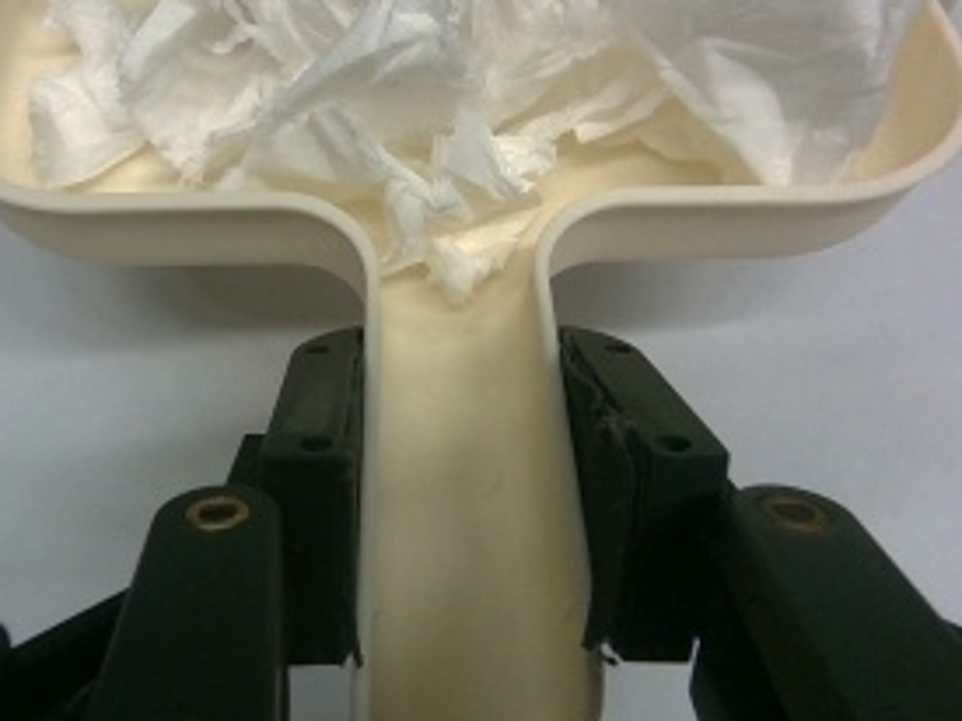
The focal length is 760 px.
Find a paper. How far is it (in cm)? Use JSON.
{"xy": [386, 78], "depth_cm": 11.3}
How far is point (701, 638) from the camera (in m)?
0.073
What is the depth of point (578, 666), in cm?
7.9
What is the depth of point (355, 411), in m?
0.084
